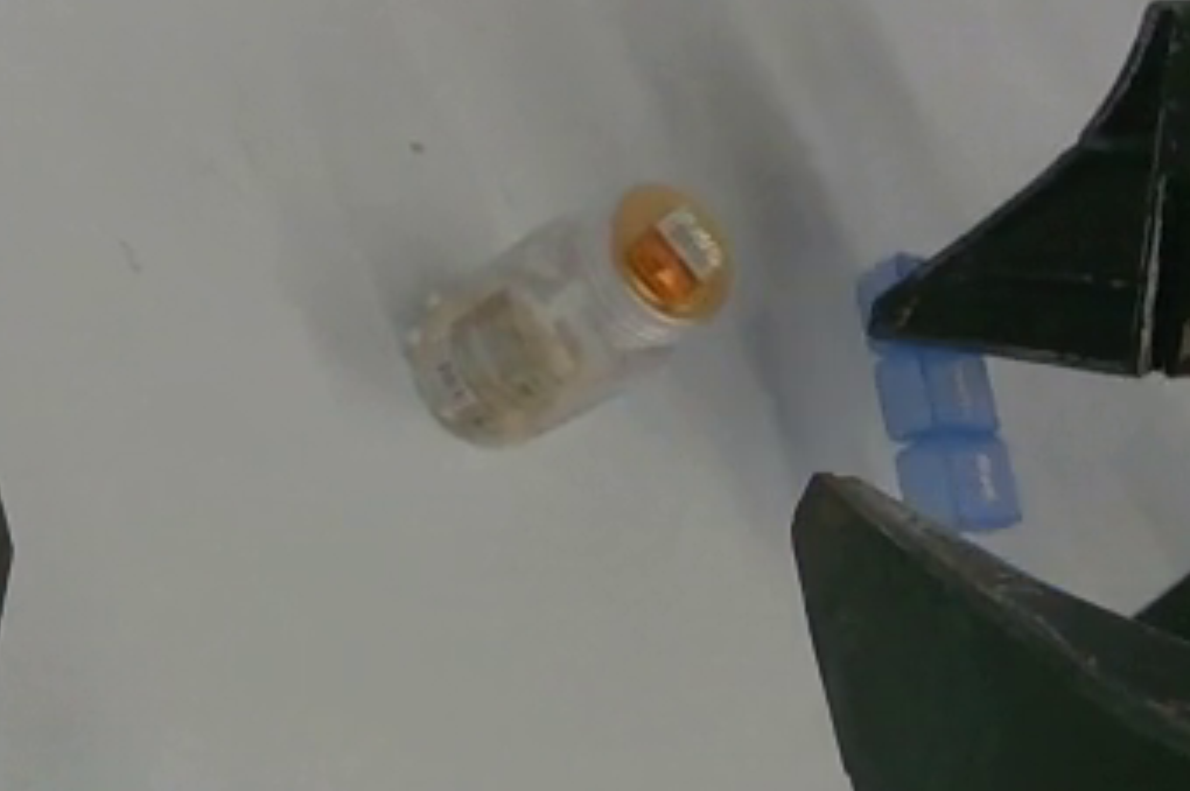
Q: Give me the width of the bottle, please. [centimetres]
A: 4.7 centimetres
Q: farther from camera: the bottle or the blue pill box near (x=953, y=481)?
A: the blue pill box
